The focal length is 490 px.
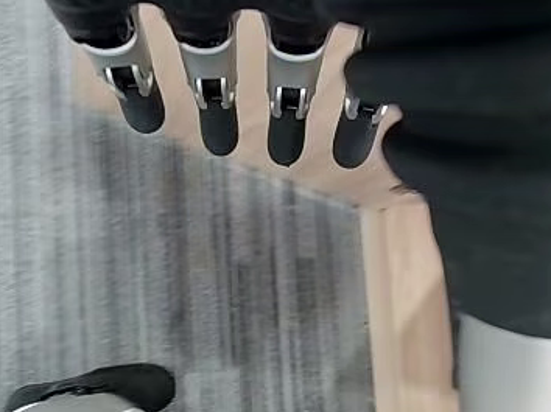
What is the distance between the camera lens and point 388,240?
661 millimetres

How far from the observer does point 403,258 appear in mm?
659

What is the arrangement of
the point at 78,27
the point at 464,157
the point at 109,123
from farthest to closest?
the point at 109,123
the point at 78,27
the point at 464,157

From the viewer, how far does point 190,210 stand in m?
0.615

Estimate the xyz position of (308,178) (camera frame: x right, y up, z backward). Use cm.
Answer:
(4.2, 3.4, -63.1)

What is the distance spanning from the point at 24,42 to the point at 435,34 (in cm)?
62.7

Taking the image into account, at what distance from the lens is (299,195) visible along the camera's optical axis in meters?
0.679

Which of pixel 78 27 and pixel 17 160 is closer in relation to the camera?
pixel 78 27

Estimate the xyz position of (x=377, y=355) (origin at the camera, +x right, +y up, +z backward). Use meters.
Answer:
(0.144, -0.211, -0.668)

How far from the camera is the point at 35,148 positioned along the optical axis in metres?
0.560

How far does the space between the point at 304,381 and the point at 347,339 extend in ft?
0.288

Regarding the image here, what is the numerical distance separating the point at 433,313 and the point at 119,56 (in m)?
0.614

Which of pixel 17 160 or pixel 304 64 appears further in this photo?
pixel 17 160

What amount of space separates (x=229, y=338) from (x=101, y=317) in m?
0.160

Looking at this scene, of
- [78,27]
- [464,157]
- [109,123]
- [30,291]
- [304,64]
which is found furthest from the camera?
[109,123]

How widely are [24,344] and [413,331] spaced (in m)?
0.484

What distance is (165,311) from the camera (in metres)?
0.578

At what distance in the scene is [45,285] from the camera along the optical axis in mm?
533

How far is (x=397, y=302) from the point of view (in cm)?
64.4

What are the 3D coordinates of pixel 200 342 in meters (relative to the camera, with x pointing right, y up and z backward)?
(-0.094, -0.172, -0.587)

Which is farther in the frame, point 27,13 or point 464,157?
point 27,13

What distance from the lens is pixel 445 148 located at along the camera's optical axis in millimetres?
66

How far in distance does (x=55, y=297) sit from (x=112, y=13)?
50.8 centimetres
